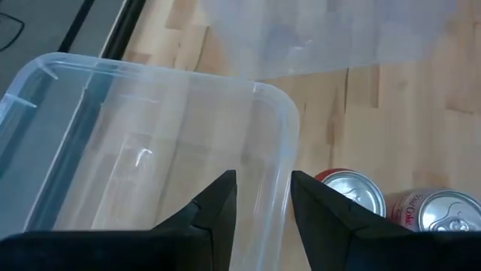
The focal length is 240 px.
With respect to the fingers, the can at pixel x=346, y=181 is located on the right.
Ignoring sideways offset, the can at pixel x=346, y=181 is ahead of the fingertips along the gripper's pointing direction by 0.073 m.
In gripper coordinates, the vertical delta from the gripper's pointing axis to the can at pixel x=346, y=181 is 0.042 m down.
